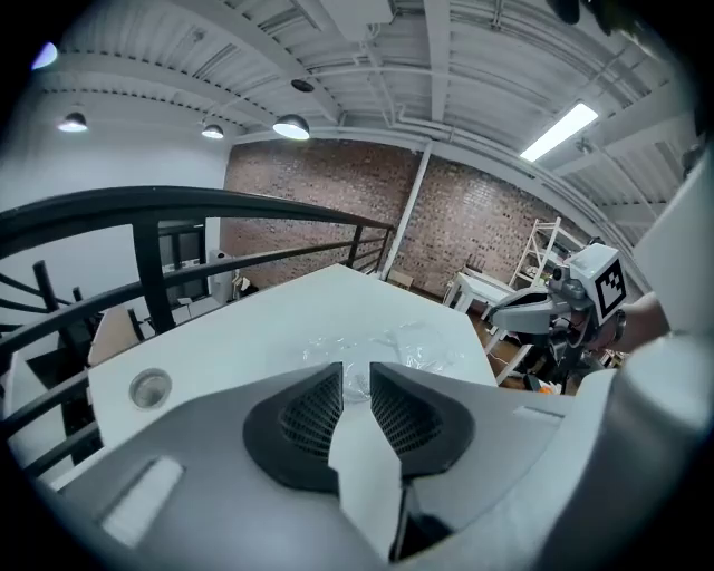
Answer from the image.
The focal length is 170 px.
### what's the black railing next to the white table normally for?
keeping people from falling

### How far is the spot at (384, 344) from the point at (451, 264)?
2.85 m

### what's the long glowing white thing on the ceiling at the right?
a ceiling light fixture

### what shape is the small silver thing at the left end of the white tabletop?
round

